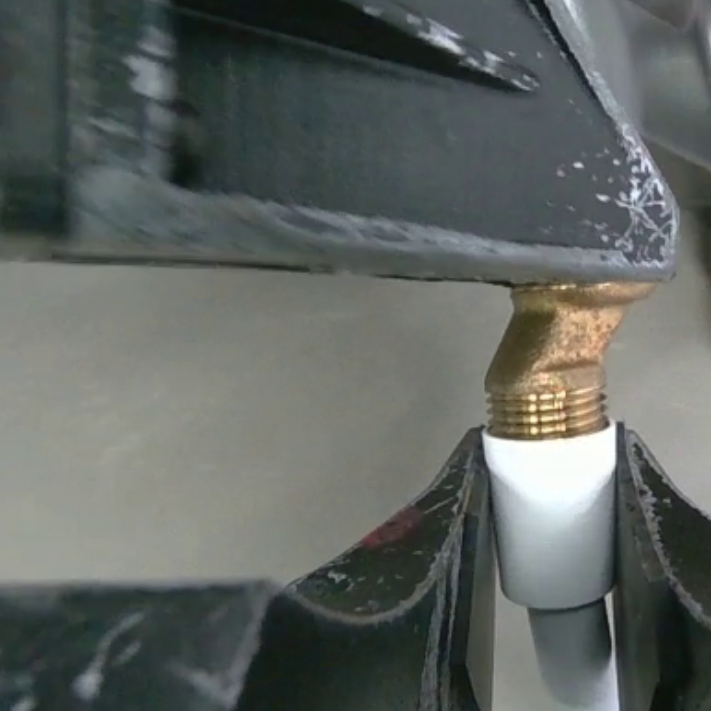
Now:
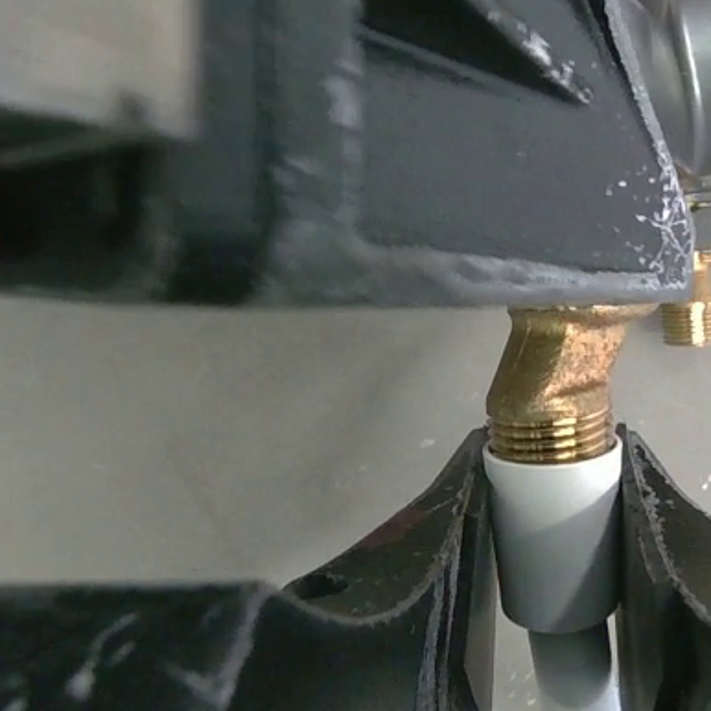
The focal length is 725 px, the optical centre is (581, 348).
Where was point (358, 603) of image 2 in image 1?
on the gripper
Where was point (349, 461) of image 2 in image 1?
[418, 470]
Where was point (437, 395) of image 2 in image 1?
hidden
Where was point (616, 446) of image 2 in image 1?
moved
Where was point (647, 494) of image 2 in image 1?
on the gripper
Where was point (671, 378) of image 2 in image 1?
out of view
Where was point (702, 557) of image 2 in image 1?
on the gripper
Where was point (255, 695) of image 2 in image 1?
on the gripper
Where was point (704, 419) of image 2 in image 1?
out of view
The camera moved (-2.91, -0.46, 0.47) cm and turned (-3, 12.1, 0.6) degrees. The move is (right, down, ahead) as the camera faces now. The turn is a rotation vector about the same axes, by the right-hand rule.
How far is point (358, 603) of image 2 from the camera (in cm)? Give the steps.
Same point in image 1: it moves with the camera, so can't triangulate
Depth by eye ~ 6.7 cm
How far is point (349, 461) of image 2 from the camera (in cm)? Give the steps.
Same point in image 1: (418, 470)
Lens distortion: small
Corrected for the turn = (418, 470) rotated by (3, -12.1, -0.6) degrees = (250, 441)
Parallax in x = 250 - 349 = -99 px
Pixels from centre = 250 - 581 = -331 px
Depth = (focal length * move right - pixels from centre * move ahead) / parallax = (725 * (-2.91) - (-331) * 0.47) / (-99) = (-2109.75 - (-155.57)) / (-99) = -1954.18 / (-99) = 19.7 cm
